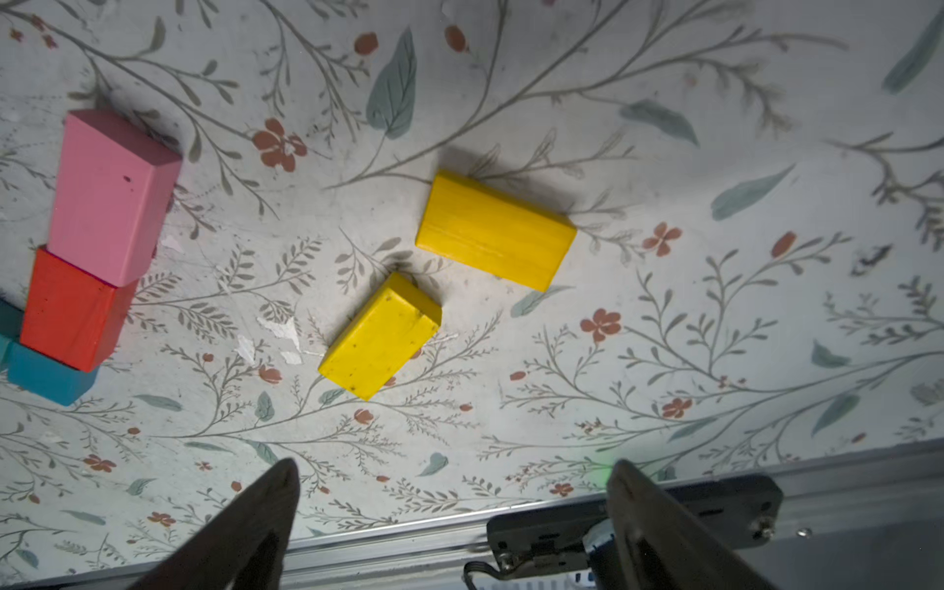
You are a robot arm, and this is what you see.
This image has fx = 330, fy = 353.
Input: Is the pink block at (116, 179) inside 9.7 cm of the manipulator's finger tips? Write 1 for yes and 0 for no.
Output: 0
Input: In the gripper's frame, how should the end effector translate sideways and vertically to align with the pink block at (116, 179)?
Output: left 12.7 cm and up 6.7 cm
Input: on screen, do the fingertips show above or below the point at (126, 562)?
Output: above
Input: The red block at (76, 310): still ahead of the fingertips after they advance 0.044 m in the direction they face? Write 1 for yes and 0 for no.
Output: 1
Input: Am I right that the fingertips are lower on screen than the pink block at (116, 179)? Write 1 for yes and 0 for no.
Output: 1
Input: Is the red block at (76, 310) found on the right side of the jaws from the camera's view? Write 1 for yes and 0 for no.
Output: 0
